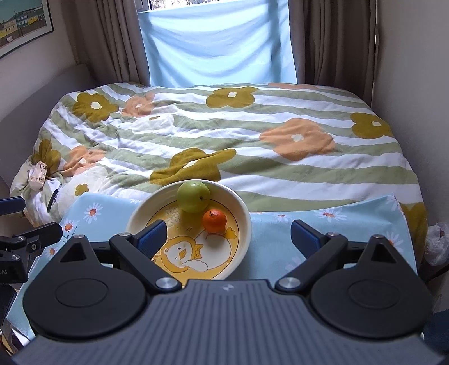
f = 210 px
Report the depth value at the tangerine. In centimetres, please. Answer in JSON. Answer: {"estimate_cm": 31}
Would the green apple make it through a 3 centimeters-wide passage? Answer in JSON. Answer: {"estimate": false}
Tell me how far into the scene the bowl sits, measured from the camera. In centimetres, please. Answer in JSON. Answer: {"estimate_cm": 30}
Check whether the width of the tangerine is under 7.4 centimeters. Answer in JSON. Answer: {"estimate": true}
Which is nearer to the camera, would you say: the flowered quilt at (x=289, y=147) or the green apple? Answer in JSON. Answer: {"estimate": "green apple"}
